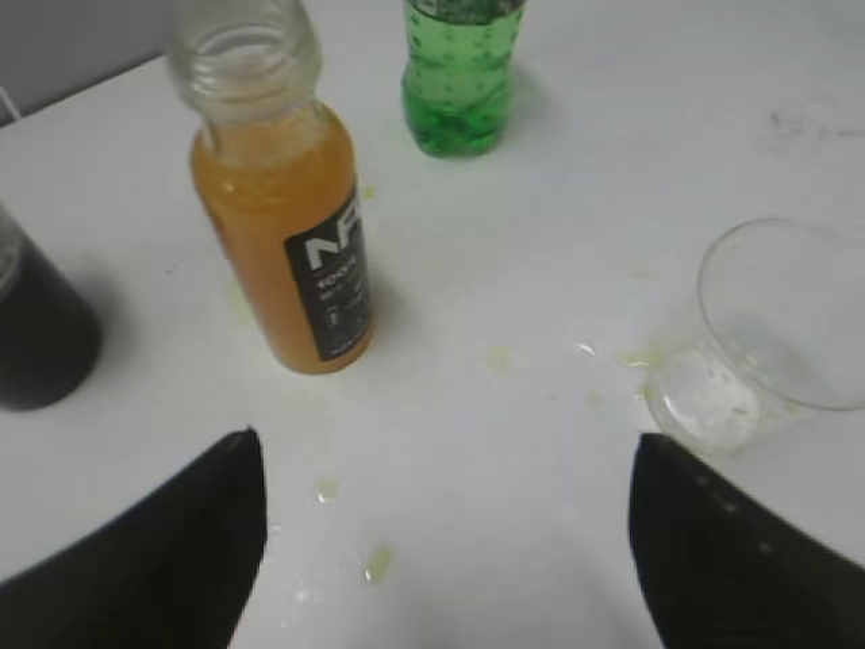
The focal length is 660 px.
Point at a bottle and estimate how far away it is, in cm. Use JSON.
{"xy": [461, 39], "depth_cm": 31.0}
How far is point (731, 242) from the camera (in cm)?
25.6
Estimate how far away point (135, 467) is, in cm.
28.4
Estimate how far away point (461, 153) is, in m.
0.376
